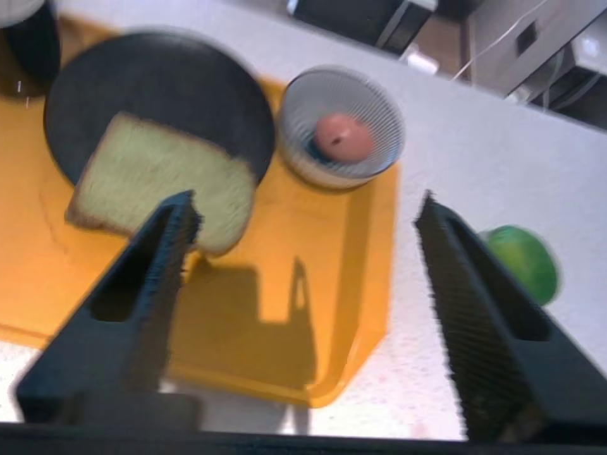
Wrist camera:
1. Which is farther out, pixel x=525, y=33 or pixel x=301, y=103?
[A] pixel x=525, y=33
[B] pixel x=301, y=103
[A]
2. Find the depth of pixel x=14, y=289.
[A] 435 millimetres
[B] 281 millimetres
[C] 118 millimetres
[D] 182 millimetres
[B]
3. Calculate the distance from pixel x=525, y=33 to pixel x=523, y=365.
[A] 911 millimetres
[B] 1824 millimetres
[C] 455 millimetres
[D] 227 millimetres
[B]
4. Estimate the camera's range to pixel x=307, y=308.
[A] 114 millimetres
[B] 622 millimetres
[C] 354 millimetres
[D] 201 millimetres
[C]
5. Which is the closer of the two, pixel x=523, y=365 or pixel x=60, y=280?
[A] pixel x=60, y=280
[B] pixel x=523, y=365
[B]
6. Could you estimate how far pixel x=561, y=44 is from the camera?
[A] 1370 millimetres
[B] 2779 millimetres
[A]
